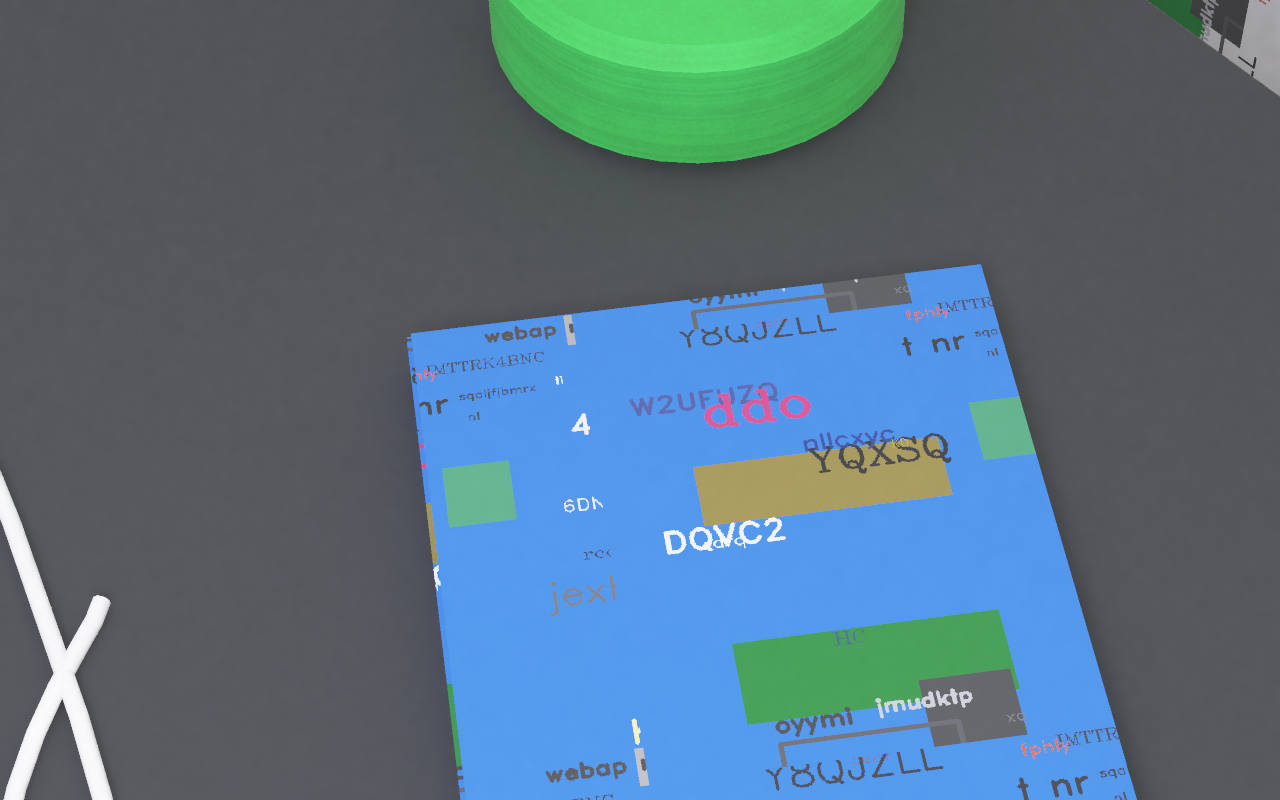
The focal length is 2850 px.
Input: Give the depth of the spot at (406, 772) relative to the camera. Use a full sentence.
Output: From the viewpoint of this photo, the spot at (406, 772) is 0.522 m away.
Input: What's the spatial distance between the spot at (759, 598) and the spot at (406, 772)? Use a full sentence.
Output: The spot at (759, 598) and the spot at (406, 772) sit about 0.073 m from each other.
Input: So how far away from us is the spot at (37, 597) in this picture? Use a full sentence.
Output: Seen from the camera, the spot at (37, 597) lies at a depth of 0.545 m.
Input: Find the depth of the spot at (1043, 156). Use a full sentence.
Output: From the viewpoint of this photo, the spot at (1043, 156) is 0.617 m away.
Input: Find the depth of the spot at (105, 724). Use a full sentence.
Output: The estimated depth of the spot at (105, 724) from the camera is 0.530 m.
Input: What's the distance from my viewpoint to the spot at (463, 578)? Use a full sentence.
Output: The distance from the camera to the spot at (463, 578) is 0.536 m.
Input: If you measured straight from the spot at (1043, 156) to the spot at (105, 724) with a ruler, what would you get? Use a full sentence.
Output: Taking depth into account, the spot at (1043, 156) and the spot at (105, 724) are 0.235 m apart.
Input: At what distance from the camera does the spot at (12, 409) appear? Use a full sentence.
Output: Along the camera's viewing axis, the spot at (12, 409) is 0.579 m out.
